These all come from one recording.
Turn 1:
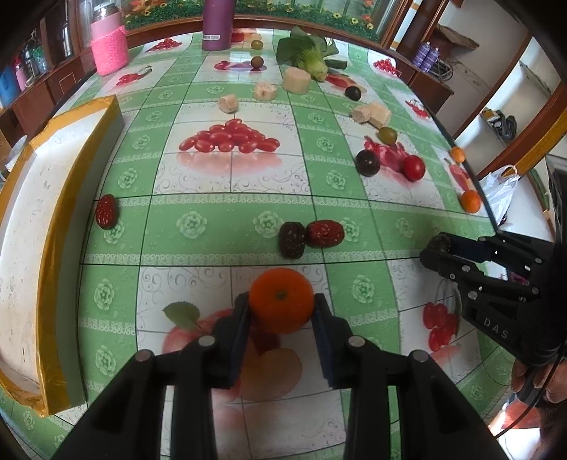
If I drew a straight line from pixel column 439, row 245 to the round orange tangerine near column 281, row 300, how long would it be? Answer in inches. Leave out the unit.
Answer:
5.6
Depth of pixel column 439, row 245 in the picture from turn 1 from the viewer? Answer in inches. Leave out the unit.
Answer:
5.8
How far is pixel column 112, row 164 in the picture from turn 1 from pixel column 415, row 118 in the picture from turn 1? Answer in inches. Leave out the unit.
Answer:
19.3
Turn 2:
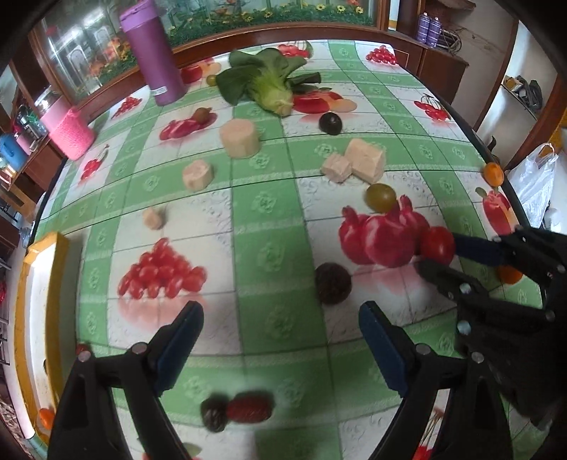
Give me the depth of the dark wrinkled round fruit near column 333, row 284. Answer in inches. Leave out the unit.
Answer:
5.2
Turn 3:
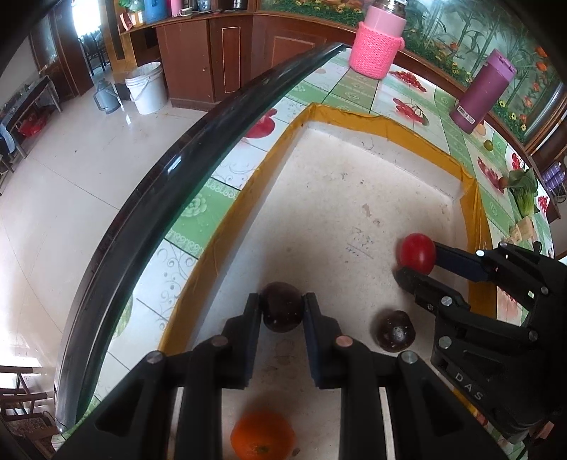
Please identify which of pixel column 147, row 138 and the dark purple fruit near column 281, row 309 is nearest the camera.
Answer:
dark purple fruit near column 281, row 309
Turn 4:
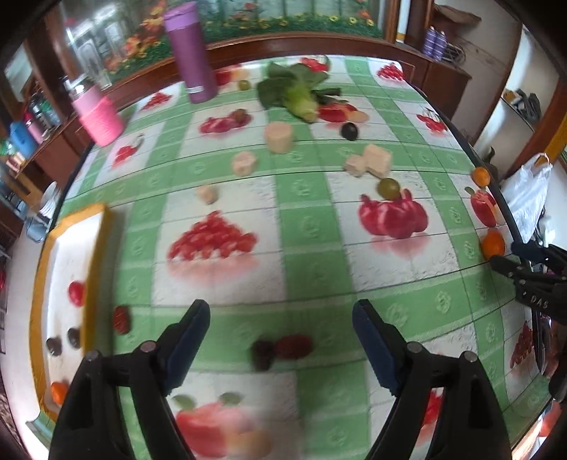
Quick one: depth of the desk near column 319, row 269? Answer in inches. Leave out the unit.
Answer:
7.6
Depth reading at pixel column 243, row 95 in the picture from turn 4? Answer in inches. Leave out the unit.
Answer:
13.5
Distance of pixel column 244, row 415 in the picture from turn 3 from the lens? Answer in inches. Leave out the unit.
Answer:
3.8
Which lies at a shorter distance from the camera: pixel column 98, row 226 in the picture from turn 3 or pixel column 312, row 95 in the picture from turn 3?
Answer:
pixel column 312, row 95 in the picture from turn 3
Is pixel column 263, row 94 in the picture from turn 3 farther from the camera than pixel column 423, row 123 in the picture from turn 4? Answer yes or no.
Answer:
No.
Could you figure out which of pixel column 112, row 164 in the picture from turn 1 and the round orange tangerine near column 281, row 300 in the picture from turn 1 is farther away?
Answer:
pixel column 112, row 164 in the picture from turn 1
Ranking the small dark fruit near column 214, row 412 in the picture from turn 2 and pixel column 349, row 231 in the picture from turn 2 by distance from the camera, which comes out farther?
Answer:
pixel column 349, row 231 in the picture from turn 2
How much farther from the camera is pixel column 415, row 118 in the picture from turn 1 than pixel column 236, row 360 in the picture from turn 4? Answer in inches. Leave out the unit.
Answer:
6.0
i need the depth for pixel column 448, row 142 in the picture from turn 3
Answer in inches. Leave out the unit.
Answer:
9.3
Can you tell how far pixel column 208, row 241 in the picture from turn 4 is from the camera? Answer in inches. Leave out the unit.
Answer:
8.3
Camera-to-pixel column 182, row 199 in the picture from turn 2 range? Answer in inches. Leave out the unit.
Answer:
7.5
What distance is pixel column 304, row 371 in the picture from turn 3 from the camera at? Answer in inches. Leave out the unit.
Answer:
4.5
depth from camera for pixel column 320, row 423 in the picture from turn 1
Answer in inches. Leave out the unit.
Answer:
4.4
